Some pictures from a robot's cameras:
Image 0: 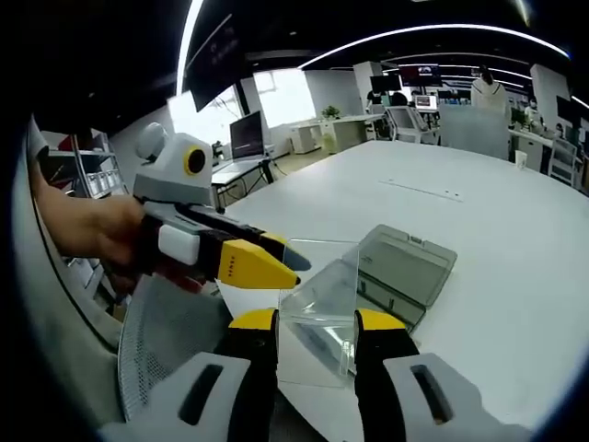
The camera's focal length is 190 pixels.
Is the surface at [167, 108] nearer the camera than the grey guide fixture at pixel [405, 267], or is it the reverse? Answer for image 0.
the grey guide fixture at pixel [405, 267]
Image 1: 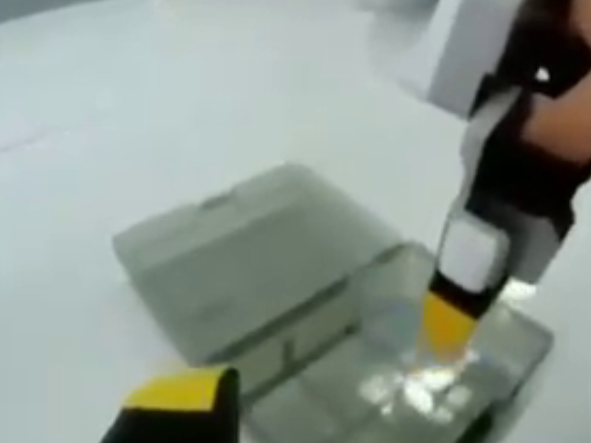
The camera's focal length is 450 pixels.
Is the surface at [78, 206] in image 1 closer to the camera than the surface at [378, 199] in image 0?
yes
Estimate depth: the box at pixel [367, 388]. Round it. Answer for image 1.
approx. 26 cm
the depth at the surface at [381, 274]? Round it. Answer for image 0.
approx. 28 cm
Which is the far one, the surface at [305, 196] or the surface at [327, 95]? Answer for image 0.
the surface at [327, 95]
